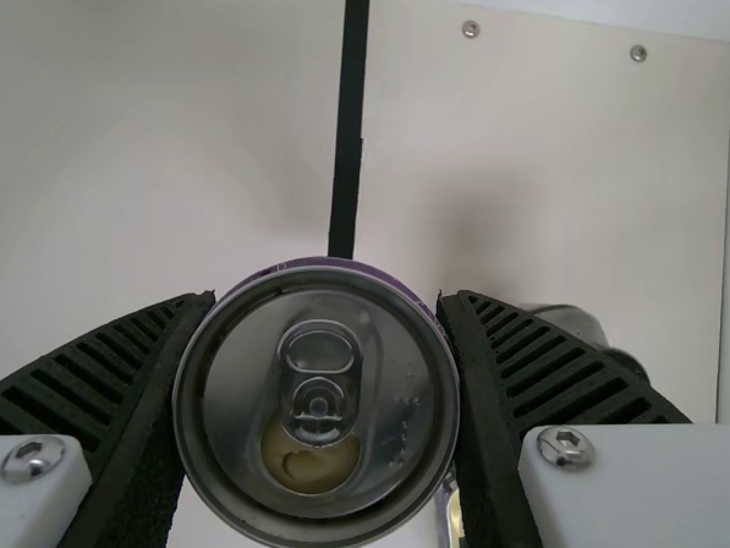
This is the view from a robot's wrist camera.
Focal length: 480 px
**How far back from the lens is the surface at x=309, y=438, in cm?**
~9.0 cm

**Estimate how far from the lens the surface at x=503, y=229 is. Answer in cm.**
~36.6 cm

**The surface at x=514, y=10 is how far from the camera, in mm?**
~372 mm

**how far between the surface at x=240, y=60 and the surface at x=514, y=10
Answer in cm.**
~21.5 cm

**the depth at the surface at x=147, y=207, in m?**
~0.337 m

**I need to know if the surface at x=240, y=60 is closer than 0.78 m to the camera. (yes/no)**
Yes

